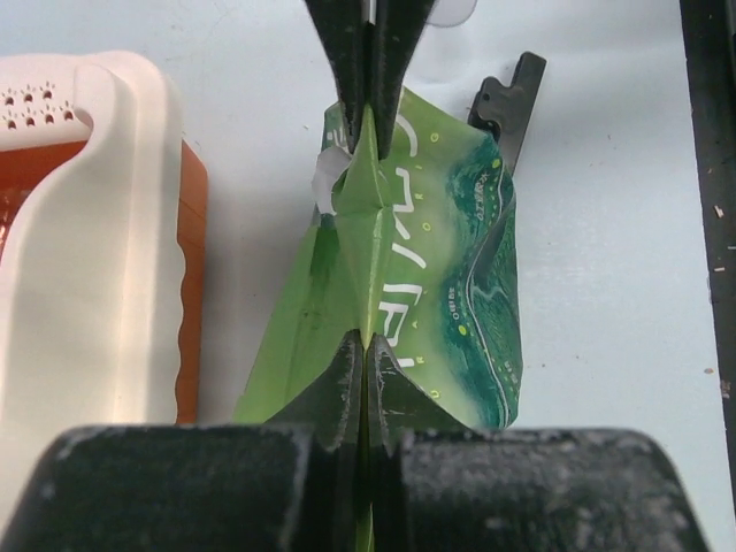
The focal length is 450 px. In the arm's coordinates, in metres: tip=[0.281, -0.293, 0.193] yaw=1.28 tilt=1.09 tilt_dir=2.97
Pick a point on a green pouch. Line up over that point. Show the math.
Green pouch: pixel (407, 255)
Going straight down, the gripper lands at: (366, 332)
Gap right in the image ≈ 0.011 m
Gap up in the image ≈ 0.030 m
Image right, in the arm's axes = (cos(yaw), sin(yaw)) = (cos(1.28), sin(1.28)) = (0.287, 0.958)
Image up, in the arm's axes = (-sin(yaw), cos(yaw)) = (-0.958, 0.287)
Move = gap right · image right + gap up · image up = 0.011 · (0.287, 0.958) + 0.030 · (-0.958, 0.287) = (-0.026, 0.019) m
Target = tip + move = (0.281, -0.293) + (-0.026, 0.019) = (0.255, -0.274) m
Distance to move = √((-0.026)² + 0.019²) = 0.032 m
Lined up before moving (within 0.02 m)? 0.032 ≥ 0.02, so no
